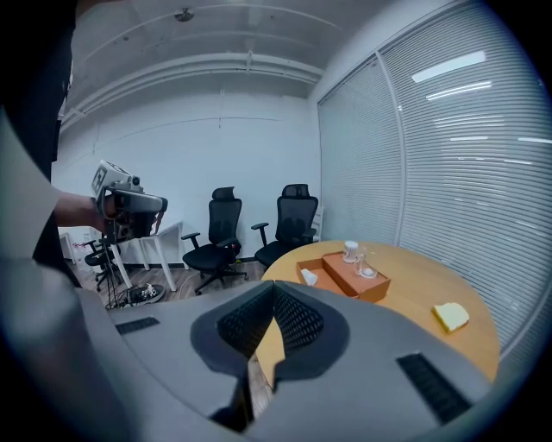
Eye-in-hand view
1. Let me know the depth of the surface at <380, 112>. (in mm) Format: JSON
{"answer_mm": 722}
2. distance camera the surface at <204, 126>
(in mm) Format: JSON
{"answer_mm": 1454}
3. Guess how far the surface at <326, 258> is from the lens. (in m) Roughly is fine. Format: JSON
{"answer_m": 0.52}
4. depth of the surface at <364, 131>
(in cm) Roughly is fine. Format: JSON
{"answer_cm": 94}
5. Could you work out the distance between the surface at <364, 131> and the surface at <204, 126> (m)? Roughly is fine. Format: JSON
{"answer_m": 1.93}
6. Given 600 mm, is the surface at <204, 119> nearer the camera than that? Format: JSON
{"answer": false}
